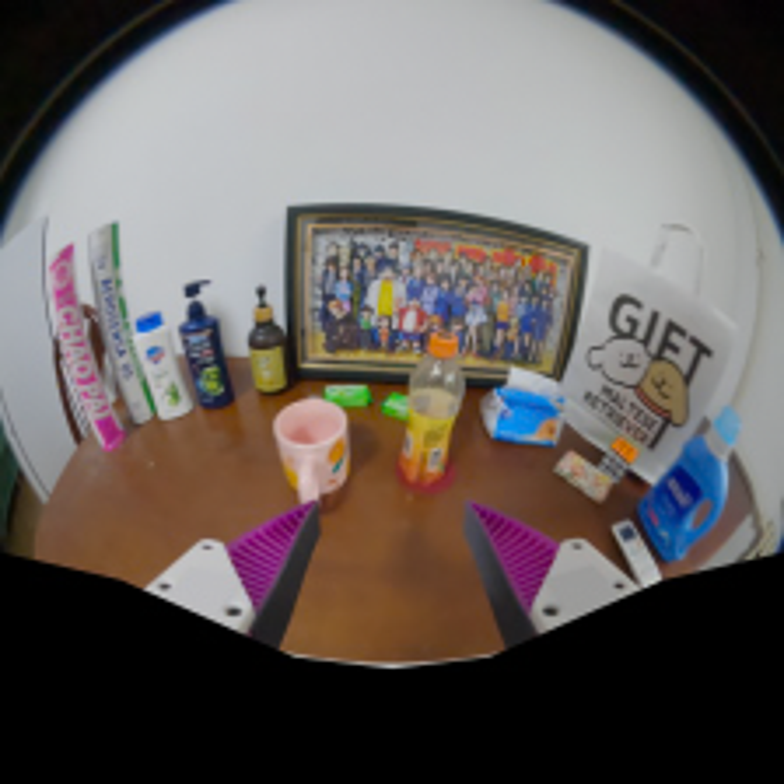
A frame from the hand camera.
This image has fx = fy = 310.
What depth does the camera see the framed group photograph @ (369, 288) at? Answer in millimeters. The depth is 561 mm.
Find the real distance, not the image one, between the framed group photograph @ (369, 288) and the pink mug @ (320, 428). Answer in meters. Roughly 0.287 m.
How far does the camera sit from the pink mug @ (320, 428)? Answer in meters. 0.431 m from the camera.
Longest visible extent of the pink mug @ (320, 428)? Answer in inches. Around 5.0 in long.
